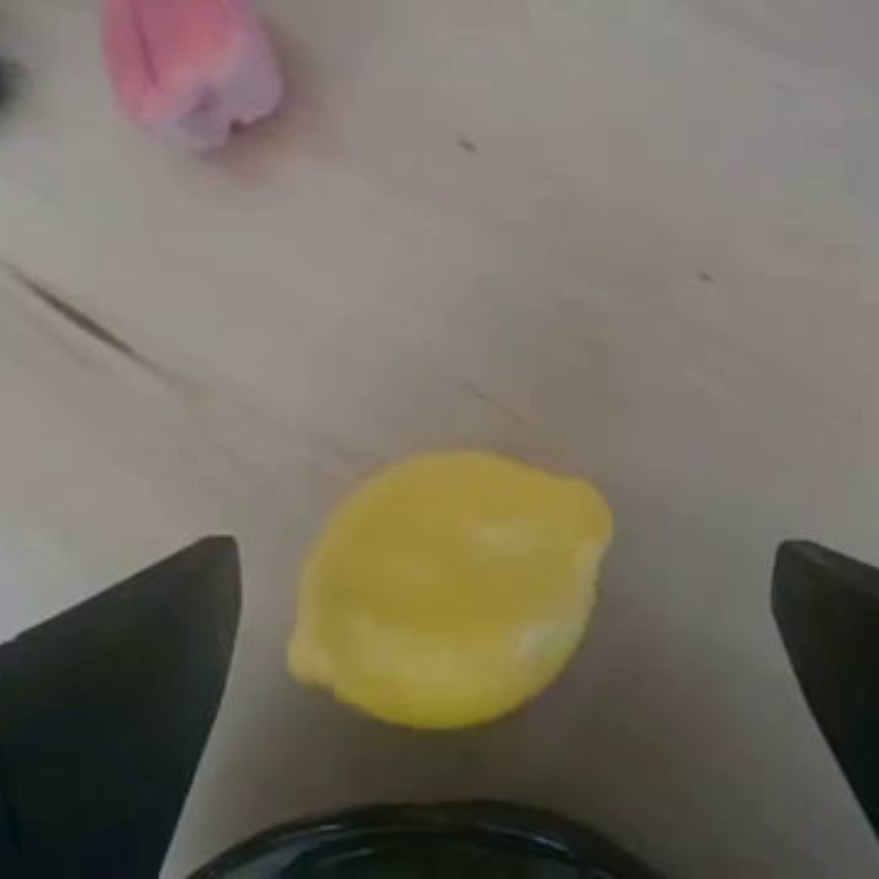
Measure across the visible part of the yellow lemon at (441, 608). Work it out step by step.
Real size ≈ 4.5 cm
Opposite edges: (408, 724), (487, 455)
Size in pixels = √((487 − 408)² + (724 − 455)²) = 280 px
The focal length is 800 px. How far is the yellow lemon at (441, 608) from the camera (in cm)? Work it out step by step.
Depth = focal length × real size ÷ size in pixels = 800 × 4.5 ÷ 280 = 12.9 cm
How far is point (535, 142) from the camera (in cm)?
13.6
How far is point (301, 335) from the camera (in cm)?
14.8
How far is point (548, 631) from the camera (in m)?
0.120
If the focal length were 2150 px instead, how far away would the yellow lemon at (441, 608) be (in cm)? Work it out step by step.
Depth = focal length × real size ÷ size in pixels = 2150 × 4.5 ÷ 280 = 34.6 cm
